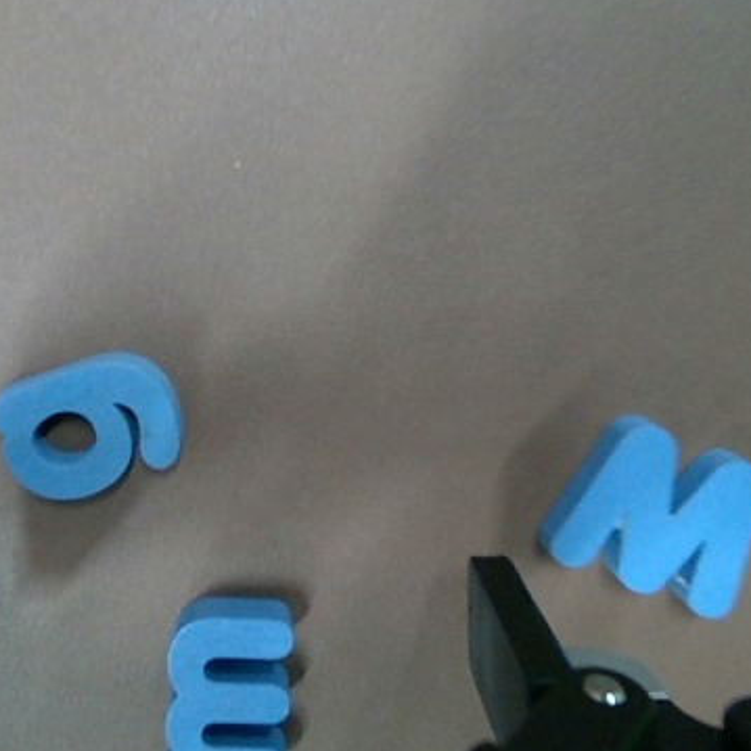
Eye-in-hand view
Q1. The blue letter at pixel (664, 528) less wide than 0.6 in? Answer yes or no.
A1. No

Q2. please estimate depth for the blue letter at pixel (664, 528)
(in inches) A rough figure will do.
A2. 6 in

